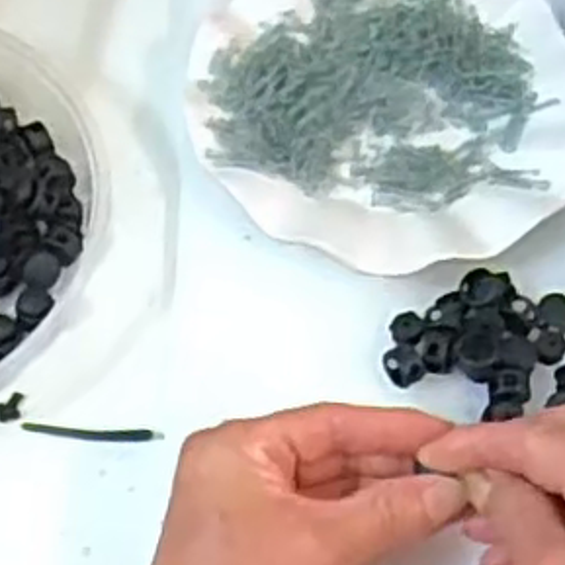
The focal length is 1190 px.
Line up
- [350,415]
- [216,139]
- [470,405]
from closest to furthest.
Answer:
[350,415], [470,405], [216,139]

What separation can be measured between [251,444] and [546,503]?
10.1cm

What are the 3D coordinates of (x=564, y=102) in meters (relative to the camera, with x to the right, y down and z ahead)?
(0.130, -0.083, 0.549)

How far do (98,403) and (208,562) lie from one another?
130 mm

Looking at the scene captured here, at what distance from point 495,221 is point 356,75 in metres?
0.101

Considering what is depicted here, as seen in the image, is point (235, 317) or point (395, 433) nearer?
point (395, 433)

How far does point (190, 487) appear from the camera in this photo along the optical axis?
1.309ft

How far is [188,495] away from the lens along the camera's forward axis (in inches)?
15.65

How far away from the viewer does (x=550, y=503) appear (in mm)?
379

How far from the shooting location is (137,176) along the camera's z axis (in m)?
0.560

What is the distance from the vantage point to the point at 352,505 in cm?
39.9

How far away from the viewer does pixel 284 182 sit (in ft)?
1.730

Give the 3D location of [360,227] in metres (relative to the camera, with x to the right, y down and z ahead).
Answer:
(0.034, -0.024, 0.516)

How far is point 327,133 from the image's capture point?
0.544 metres

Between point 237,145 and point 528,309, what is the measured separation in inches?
5.79

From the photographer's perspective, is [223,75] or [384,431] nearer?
[384,431]

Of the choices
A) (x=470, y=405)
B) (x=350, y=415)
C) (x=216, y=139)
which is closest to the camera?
(x=350, y=415)

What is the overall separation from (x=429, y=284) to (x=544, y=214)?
0.062m

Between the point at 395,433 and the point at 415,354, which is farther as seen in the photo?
the point at 415,354

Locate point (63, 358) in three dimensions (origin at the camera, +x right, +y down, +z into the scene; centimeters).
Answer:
(-9.1, 3.2, 50.2)

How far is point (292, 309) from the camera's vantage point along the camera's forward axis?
51.0cm

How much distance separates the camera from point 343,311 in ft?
1.660

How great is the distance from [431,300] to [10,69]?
0.741 ft
